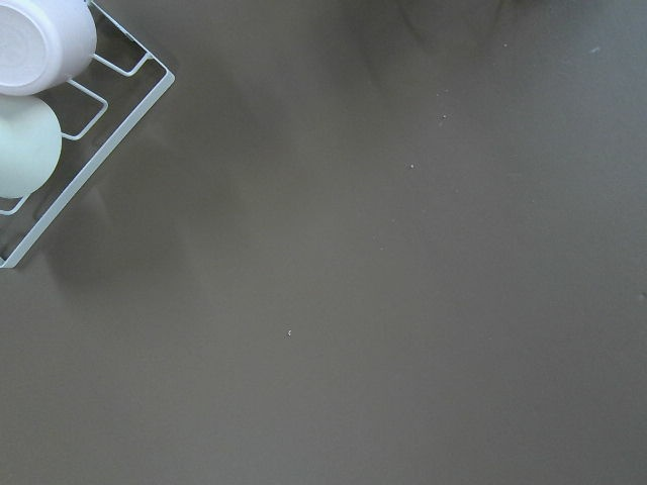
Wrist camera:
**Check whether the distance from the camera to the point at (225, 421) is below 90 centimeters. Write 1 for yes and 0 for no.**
1

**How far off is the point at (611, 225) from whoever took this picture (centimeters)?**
Approximately 36.9 centimeters.

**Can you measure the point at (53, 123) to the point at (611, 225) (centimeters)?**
Around 42.2 centimeters, point to point.

